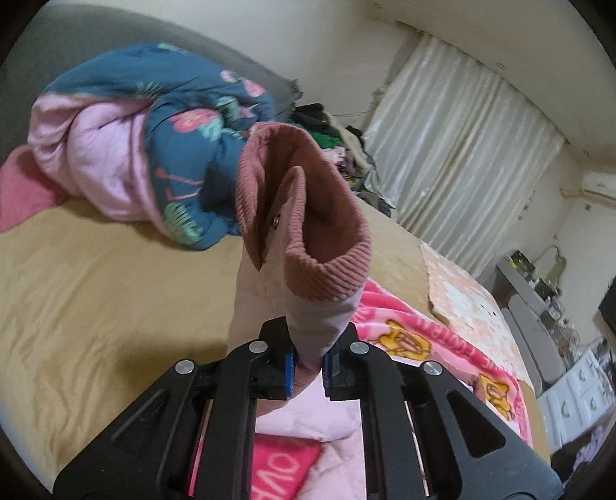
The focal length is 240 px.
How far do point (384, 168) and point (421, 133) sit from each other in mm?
598

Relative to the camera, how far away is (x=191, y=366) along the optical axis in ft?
0.210

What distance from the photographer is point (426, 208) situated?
238.2cm

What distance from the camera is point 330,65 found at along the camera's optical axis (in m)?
2.107

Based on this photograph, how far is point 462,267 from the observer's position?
7.908ft

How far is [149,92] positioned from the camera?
0.377 m

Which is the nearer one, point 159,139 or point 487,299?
point 159,139

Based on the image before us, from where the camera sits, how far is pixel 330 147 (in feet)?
6.163

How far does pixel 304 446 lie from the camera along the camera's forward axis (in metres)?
0.234

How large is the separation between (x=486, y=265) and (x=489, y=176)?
106.4 cm

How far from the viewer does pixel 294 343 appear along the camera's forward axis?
7.8 cm

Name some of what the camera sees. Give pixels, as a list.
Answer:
- sleeve (304, 246)

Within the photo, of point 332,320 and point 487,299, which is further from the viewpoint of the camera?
point 487,299

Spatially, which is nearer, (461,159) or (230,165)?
(230,165)

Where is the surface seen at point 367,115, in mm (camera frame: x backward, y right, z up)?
(-2339, 674, 1476)

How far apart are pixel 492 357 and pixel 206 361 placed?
983mm

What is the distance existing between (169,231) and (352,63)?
2918mm

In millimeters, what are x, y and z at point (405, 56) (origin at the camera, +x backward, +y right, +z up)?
(-1959, 1161, 2242)
